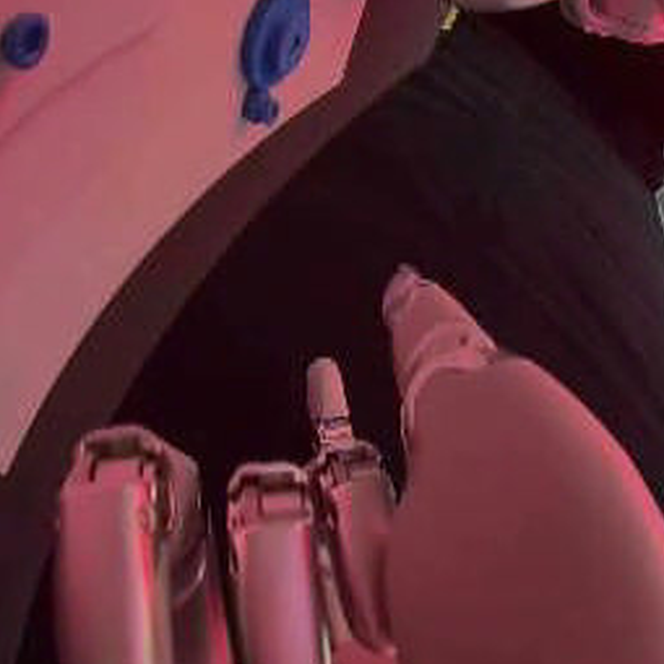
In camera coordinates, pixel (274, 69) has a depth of 8.6 inches.
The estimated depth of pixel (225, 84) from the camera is 8.2 inches.
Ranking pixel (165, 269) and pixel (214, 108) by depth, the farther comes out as pixel (165, 269).
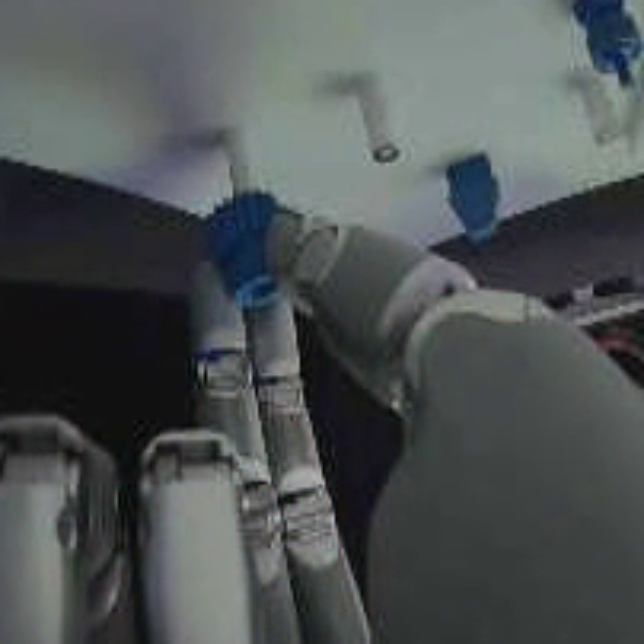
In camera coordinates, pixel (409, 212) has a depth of 8.1 inches.
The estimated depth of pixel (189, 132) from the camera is 4.7 inches.
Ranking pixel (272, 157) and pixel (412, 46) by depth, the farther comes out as pixel (272, 157).
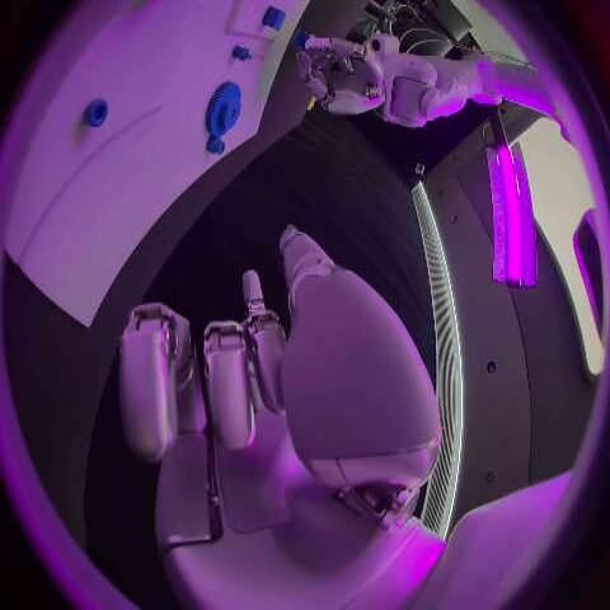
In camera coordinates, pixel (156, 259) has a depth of 8.0 inches.
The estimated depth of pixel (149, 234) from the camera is 6.3 inches.
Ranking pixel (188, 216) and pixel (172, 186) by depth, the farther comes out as pixel (188, 216).
